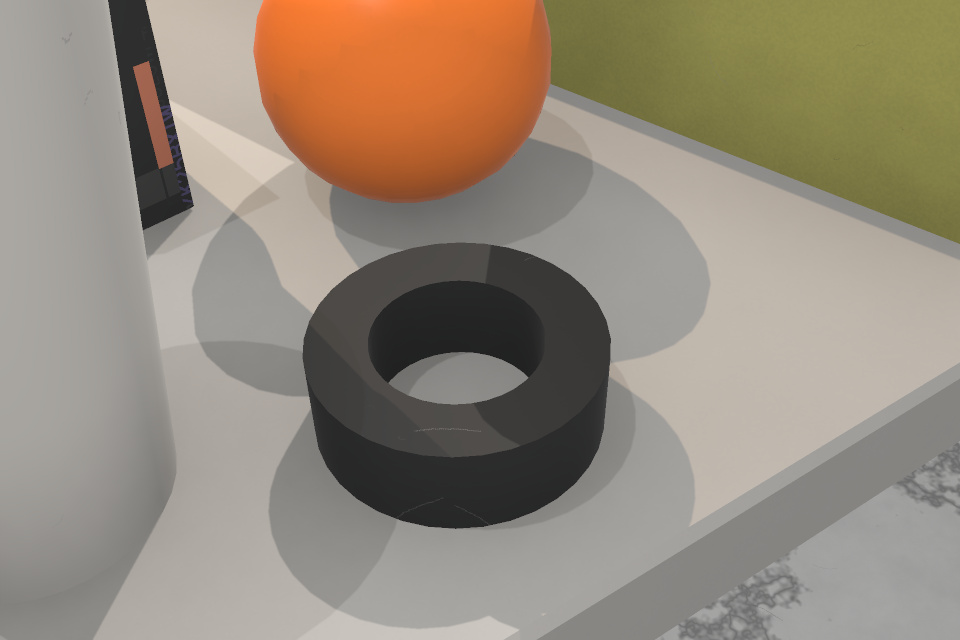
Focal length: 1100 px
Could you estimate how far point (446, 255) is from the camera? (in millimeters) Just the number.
215

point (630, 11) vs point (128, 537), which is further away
point (630, 11)

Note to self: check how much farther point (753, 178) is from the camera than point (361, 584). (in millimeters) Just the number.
82

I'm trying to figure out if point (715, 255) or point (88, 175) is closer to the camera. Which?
point (88, 175)

